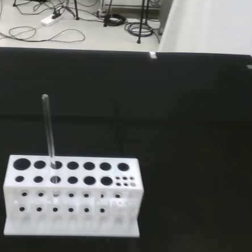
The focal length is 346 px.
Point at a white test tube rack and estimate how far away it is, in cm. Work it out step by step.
Pixel: (72, 198)
Opposite edges: (3, 184), (143, 187)
Size in pixels = sqrt((143 - 3)^2 + (187 - 184)^2) = 140 px
Actual size ≈ 22.7 cm
Depth = focal length * actual size / size in pixels = 346 * 22.7 / 140 = 56.1 cm
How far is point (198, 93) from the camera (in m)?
0.949
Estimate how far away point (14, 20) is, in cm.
294.0
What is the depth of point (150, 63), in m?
1.056
